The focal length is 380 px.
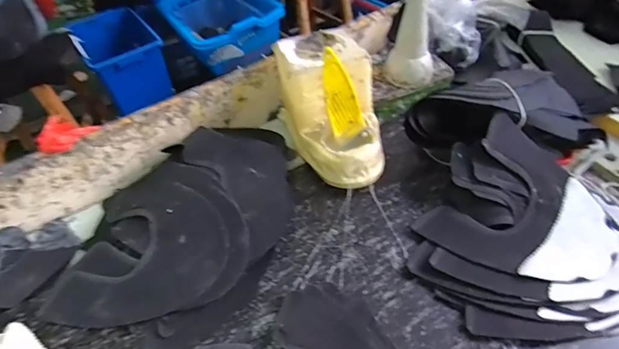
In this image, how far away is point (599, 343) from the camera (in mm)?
354

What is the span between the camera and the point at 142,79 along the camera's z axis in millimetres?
1469

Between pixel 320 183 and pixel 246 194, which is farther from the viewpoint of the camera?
pixel 320 183

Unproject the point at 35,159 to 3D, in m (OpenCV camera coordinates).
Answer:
(-0.318, -0.018, 0.442)

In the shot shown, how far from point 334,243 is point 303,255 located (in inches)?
1.49

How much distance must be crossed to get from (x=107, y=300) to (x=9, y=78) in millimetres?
1301

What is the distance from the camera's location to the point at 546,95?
1.634ft

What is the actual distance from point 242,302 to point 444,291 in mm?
204

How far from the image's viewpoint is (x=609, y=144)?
21.39 inches

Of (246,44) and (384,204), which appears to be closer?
(384,204)

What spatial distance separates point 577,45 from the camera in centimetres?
66.9

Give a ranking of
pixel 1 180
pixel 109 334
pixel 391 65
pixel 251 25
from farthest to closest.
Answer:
pixel 251 25 > pixel 391 65 > pixel 1 180 > pixel 109 334

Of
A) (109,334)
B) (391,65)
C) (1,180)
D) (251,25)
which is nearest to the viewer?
(109,334)

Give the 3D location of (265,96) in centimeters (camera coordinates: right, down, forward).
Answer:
(-6.7, -11.8, 57.9)

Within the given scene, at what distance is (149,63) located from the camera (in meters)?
1.459

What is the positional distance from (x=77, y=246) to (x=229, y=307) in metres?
0.214

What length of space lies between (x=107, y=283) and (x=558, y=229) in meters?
0.475

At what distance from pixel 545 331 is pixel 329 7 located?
248.8 centimetres

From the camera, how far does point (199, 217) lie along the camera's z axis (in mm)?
411

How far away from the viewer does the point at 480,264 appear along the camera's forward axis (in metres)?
0.395

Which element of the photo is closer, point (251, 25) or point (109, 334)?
point (109, 334)

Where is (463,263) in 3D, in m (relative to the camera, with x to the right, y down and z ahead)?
(0.161, 0.093, 0.397)

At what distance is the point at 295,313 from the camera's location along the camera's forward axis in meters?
0.368
